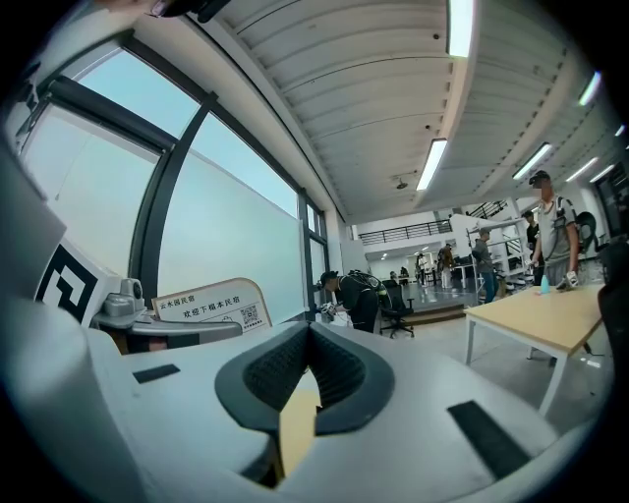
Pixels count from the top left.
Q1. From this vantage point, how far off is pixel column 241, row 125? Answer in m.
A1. About 1.10 meters.

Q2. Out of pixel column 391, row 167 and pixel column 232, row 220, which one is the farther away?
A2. Pixel column 391, row 167.

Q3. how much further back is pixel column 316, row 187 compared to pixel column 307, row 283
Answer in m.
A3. About 0.36 meters.

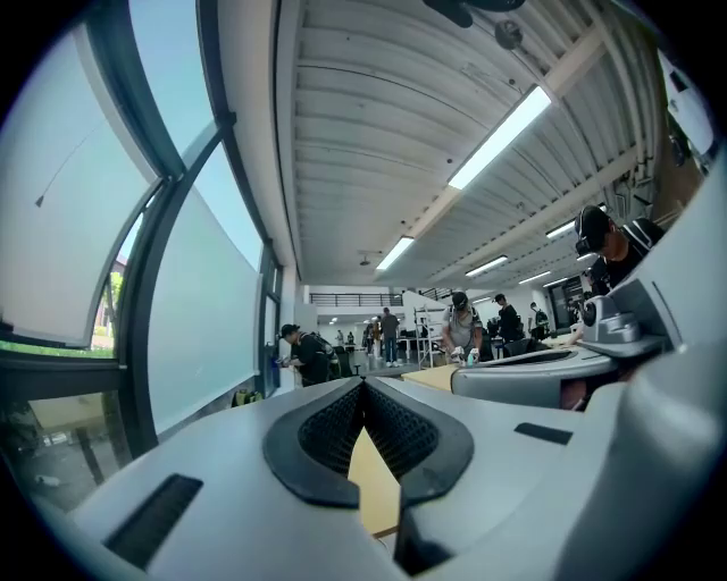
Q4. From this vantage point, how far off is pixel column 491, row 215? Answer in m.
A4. About 2.21 meters.

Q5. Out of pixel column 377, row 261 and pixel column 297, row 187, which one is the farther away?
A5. Pixel column 377, row 261.

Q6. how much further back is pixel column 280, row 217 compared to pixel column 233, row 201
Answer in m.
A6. About 0.62 meters.

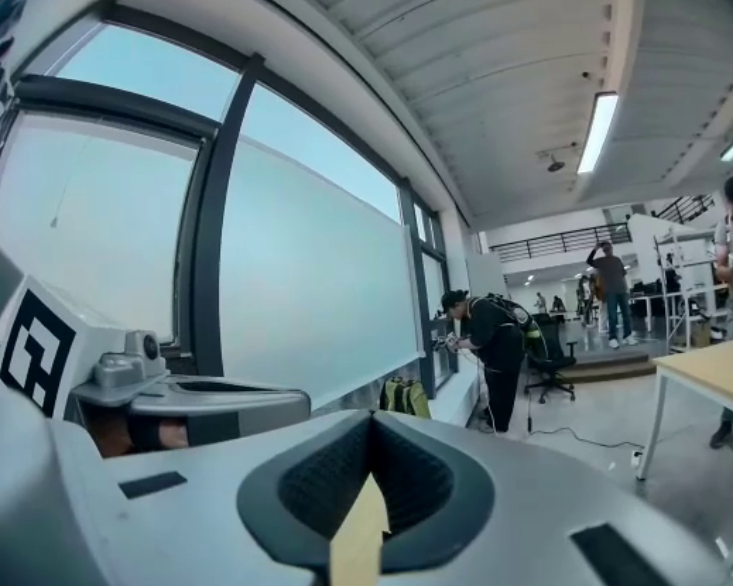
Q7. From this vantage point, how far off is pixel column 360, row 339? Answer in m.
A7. About 1.24 meters.

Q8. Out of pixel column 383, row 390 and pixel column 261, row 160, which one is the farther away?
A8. Pixel column 383, row 390.

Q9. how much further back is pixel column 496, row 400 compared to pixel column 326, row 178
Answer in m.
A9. About 0.29 meters.

